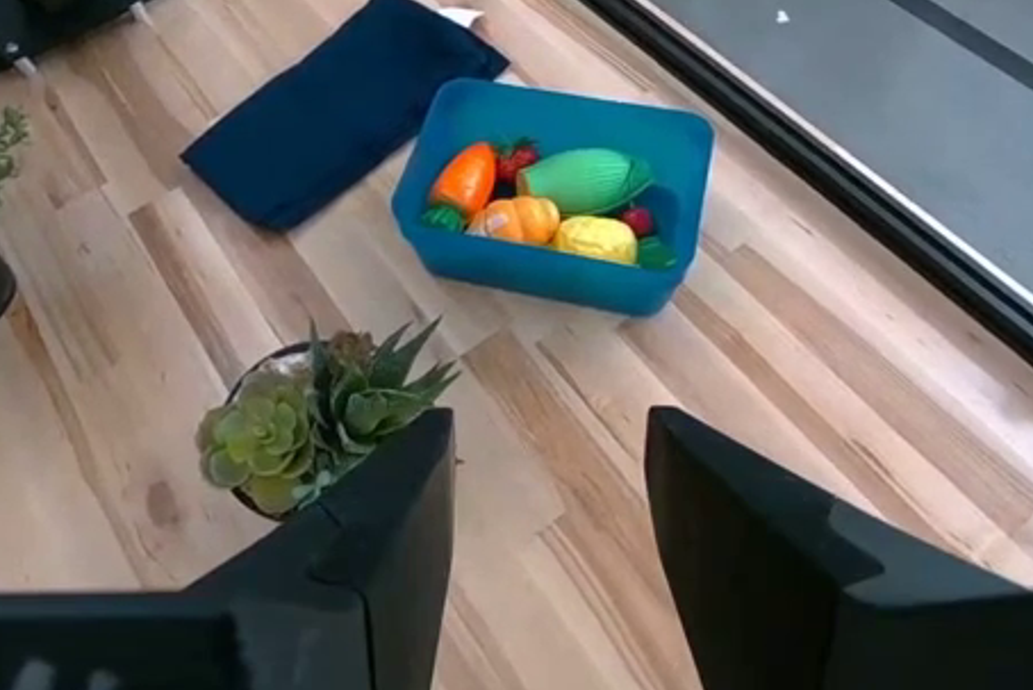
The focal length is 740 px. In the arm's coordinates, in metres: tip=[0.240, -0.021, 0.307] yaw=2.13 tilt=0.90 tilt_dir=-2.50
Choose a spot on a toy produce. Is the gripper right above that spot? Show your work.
Toy produce: at (517, 219)
Where the gripper would land: (573, 658)
Offset right in the image ~ -0.021 m
Offset up in the image ~ 0.246 m
Image right, in the arm's axes = (cos(yaw), sin(yaw)) = (cos(2.13), sin(2.13)) = (-0.531, 0.848)
Image up, in the arm's axes = (-sin(yaw), cos(yaw)) = (-0.848, -0.531)
Move = offset right * image right + offset up * image up = -0.021 * (-0.531, 0.848) + 0.246 * (-0.848, -0.531) = (-0.197, -0.148) m
Target = tip + move = (0.240, -0.021) + (-0.197, -0.148) = (0.043, -0.169) m
Length of the move = sqrt((-0.197)**2 + (-0.148)**2) = 0.246 m
Lined up (within 0.02 m)? 0.246 >= 0.02, so no
